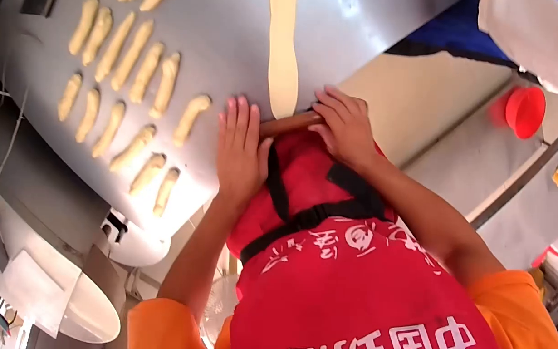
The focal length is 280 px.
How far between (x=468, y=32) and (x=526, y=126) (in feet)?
3.706

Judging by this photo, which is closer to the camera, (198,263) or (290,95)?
(198,263)

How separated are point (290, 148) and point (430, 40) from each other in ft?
1.537

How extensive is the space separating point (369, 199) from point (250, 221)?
0.676 feet

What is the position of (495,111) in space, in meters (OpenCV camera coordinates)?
(1.202, -0.378, 1.191)

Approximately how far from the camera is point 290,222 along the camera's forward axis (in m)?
0.422

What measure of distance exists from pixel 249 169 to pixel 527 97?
1645mm

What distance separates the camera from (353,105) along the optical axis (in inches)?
18.75

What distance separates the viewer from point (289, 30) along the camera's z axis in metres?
0.444

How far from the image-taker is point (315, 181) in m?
0.456

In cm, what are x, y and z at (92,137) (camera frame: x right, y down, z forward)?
(-39.8, -7.5, 48.4)

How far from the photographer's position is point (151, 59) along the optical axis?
16.70 inches

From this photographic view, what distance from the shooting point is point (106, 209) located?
1.974 feet

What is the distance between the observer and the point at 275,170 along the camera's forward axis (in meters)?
0.517

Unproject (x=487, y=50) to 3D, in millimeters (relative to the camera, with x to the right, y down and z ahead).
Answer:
(477, -308, 472)

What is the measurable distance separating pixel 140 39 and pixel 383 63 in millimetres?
936

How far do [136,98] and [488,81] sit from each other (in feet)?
5.309

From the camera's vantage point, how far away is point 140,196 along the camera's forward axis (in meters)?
0.561

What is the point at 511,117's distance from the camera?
1.127m

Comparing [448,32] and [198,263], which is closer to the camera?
[198,263]
